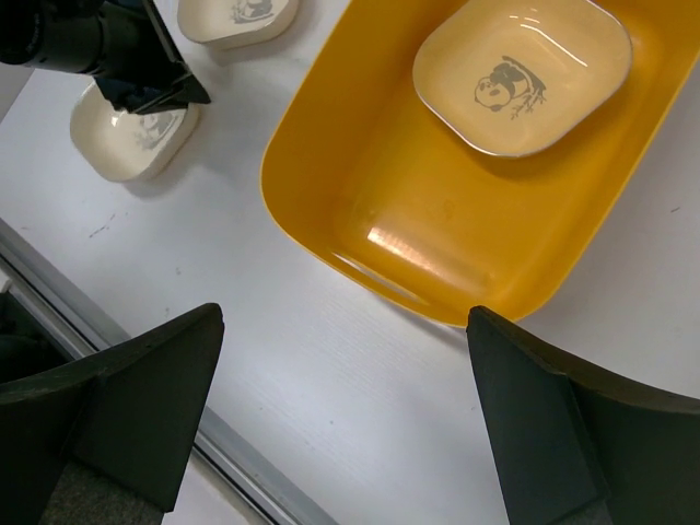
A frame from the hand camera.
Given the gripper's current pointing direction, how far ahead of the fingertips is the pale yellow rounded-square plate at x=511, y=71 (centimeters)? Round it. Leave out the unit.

28

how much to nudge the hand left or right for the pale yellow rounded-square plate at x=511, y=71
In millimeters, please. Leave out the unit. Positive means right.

133

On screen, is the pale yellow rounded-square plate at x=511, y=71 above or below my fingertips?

above

